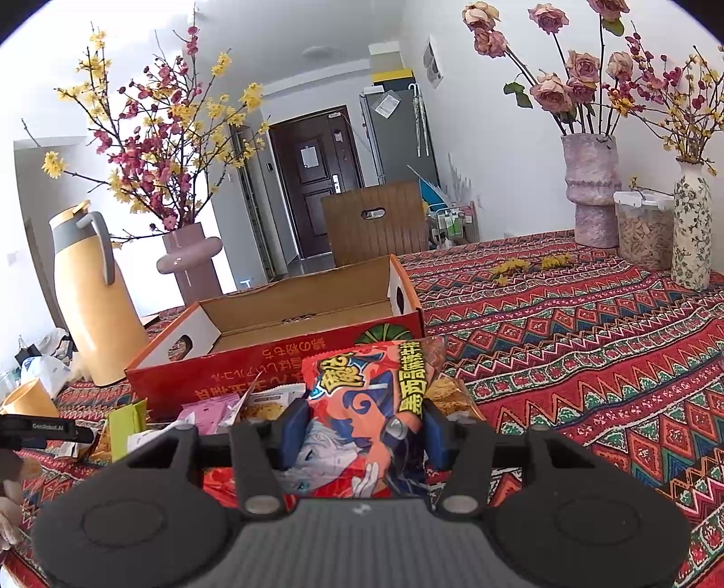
1. Which is the more distant of the open red box near (254, 362) and the orange snack bag near (364, 407)?
open red box
2. How far does the orange snack bag near (364, 407) sit from the open red box near (254, 362) (mm)?
205
3. How far apart, point to point, are point (443, 176) and point (221, 280) (mm)?
2180
